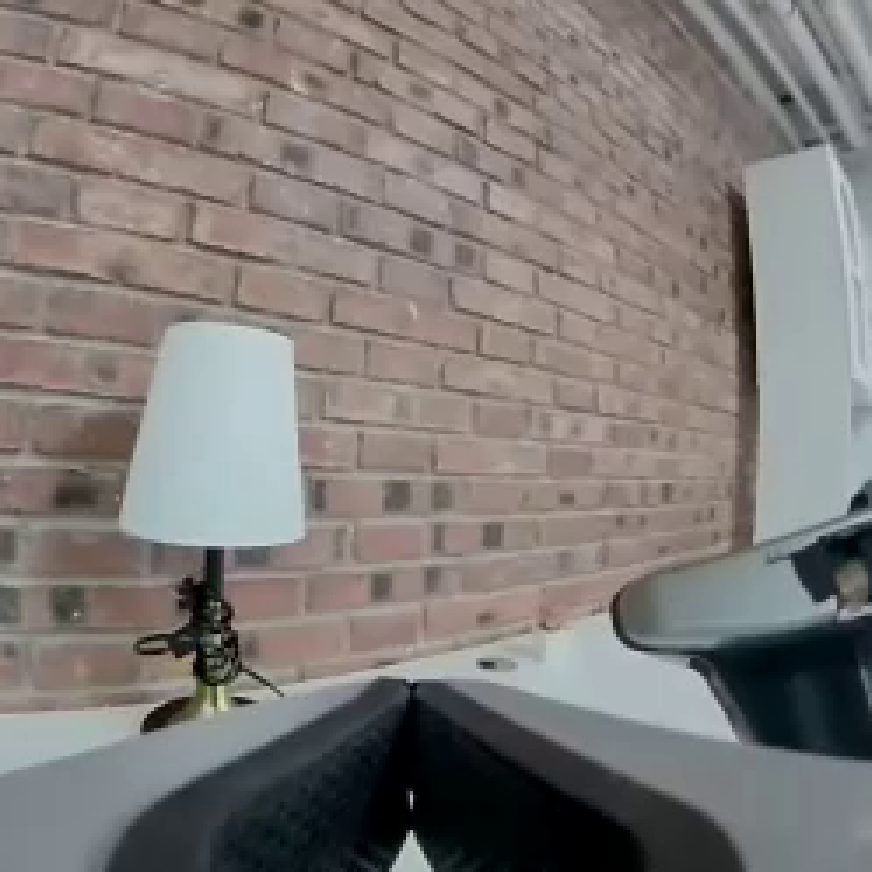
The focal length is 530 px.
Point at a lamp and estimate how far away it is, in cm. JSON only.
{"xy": [215, 481], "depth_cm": 38.4}
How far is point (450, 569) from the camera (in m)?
0.743
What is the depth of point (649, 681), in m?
0.653
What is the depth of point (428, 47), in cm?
71.8
